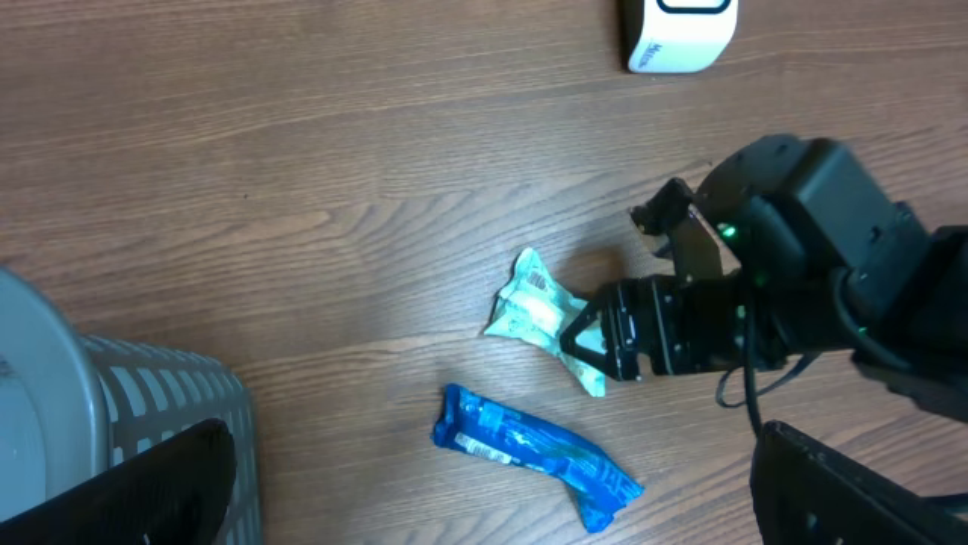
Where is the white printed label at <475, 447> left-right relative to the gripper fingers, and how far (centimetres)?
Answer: left by 0.9
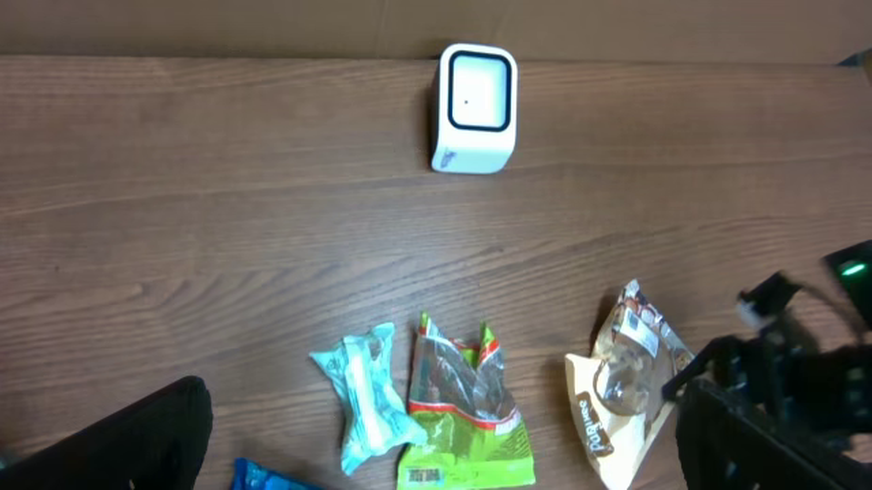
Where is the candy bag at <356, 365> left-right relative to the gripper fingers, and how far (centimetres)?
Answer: left by 7.5
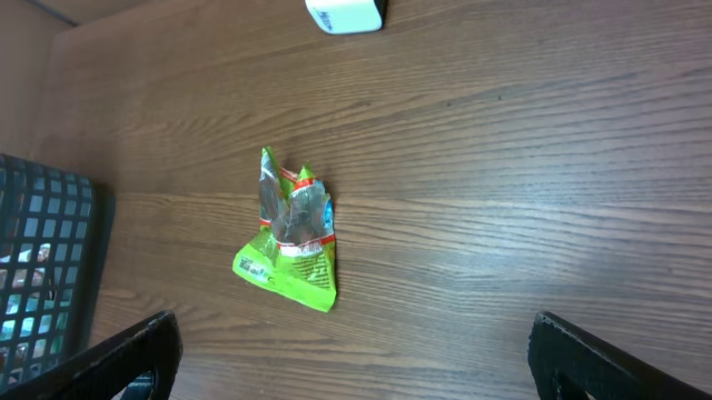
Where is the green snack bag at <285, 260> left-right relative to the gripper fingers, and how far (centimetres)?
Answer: left by 7.8
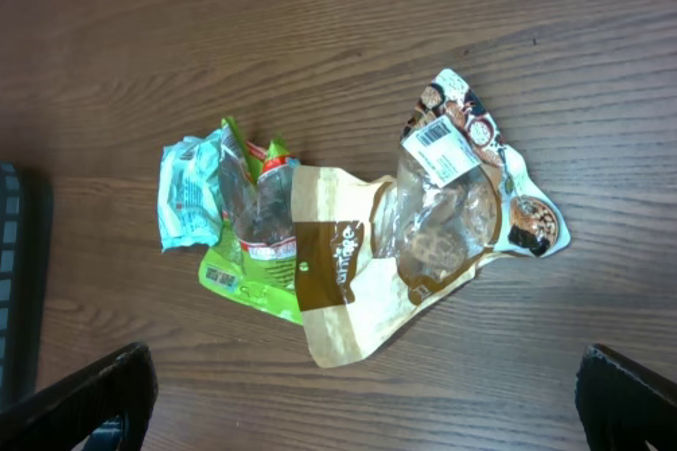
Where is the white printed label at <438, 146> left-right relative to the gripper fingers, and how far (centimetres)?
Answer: right by 5.2
